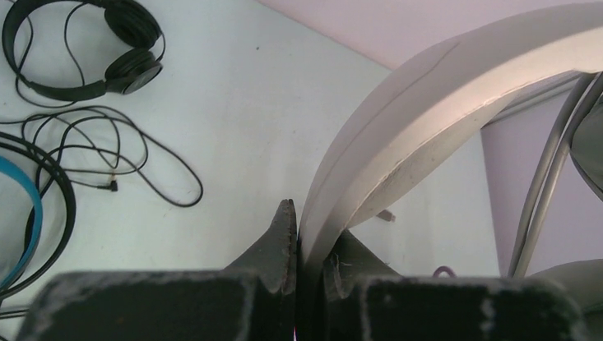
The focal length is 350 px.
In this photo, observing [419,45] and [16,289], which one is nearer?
[16,289]

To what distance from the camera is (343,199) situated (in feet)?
0.28

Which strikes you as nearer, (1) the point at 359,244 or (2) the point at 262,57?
(1) the point at 359,244

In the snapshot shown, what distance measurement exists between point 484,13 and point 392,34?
176 mm

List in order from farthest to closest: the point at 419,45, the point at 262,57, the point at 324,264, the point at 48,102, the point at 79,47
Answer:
the point at 419,45 > the point at 262,57 > the point at 79,47 > the point at 48,102 > the point at 324,264

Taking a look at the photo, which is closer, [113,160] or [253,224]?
[113,160]

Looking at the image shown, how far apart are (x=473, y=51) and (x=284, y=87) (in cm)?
58.1

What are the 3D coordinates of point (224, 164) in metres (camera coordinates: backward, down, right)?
(-0.541, -0.009, -0.116)

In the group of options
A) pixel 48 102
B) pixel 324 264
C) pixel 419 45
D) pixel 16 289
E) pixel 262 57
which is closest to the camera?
pixel 324 264

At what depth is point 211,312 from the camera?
33mm

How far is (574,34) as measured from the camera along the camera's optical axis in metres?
0.07

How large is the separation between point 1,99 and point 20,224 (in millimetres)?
149

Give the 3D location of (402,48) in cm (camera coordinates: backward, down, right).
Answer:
(-76.8, -26.9, 22.4)

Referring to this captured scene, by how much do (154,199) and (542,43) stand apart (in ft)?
1.57

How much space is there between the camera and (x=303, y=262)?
0.09 meters

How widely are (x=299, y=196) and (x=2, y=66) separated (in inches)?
16.56

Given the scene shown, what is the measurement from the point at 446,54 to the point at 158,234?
0.45 metres

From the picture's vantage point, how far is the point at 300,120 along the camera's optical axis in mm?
642

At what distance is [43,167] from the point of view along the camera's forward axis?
0.41 m

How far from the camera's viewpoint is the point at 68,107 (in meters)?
0.45

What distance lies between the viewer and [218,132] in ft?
1.81

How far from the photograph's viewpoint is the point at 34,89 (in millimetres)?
430

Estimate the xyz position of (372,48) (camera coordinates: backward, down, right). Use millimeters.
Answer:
(-776, -270, 158)
